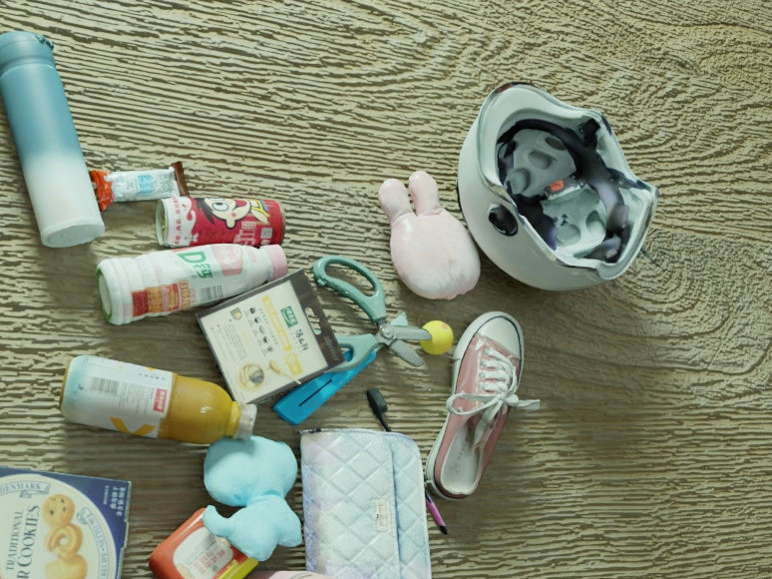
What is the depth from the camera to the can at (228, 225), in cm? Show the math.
Opposite edges: (155, 222), (284, 222)
Real span across the line of sight ≈ 14.0 cm
Apparent span = 284 − 155 = 129 px
Focal length ≈ 920 px
Distance = focal length × real span ÷ apparent span = 920 × 14.0 ÷ 129 = 99.8 cm
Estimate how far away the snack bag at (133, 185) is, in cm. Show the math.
Opposite edges: (94, 190), (184, 174)
Real span across the line of sight ≈ 9.8 cm
Apparent span = √((184 − 94)² + (190 − 174)²) = 91 px
Distance = focal length × real span ÷ apparent span = 920 × 9.8 ÷ 91 = 99.1 cm
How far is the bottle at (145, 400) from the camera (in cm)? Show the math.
Opposite edges: (62, 385), (254, 424)
Real span across the line of sight ≈ 19.5 cm
Apparent span = √((254 − 62)² + (424 − 385)²) = 196 px
Distance = focal length × real span ÷ apparent span = 920 × 19.5 ÷ 196 = 91.5 cm
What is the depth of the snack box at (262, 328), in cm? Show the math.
Opposite edges: (217, 364), (325, 315)
Real span across the line of sight ≈ 12.7 cm
Apparent span = √((325 − 217)² + (364 − 315)²) = 119 px
Distance = focal length × real span ÷ apparent span = 920 × 12.7 ÷ 119 = 98.2 cm
